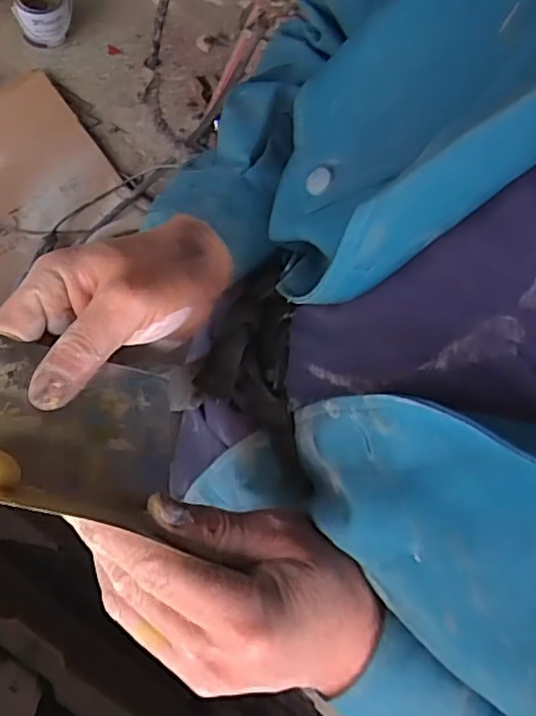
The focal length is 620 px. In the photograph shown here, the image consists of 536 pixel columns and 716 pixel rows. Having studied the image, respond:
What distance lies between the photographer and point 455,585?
0.283 m

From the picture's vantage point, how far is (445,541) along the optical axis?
0.282 meters

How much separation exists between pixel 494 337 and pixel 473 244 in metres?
0.037

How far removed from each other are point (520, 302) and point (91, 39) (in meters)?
1.730

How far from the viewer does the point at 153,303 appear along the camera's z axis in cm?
31.6

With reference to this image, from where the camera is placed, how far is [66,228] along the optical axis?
4.810 ft

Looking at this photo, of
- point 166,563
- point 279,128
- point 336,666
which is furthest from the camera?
point 279,128

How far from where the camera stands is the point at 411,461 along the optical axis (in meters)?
0.294

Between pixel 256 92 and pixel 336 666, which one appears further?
pixel 256 92

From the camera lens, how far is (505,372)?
0.264 meters

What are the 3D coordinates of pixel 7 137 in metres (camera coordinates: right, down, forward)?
(-0.695, -0.593, 1.477)

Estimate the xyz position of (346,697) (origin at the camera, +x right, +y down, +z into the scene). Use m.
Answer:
(0.031, 0.159, 0.354)

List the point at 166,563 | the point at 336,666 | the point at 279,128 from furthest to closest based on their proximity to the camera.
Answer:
1. the point at 279,128
2. the point at 336,666
3. the point at 166,563

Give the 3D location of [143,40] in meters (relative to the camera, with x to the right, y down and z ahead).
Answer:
(-0.355, -0.923, 1.624)

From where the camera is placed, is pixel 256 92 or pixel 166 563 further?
pixel 256 92

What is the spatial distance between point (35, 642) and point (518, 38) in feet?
2.411

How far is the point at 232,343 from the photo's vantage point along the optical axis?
39.8 centimetres

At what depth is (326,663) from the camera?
335 millimetres

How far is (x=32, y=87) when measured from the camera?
1508mm

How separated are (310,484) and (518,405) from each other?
162 millimetres

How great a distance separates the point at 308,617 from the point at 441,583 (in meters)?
0.063

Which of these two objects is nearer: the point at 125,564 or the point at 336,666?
the point at 125,564

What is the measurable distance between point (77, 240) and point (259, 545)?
4.297ft
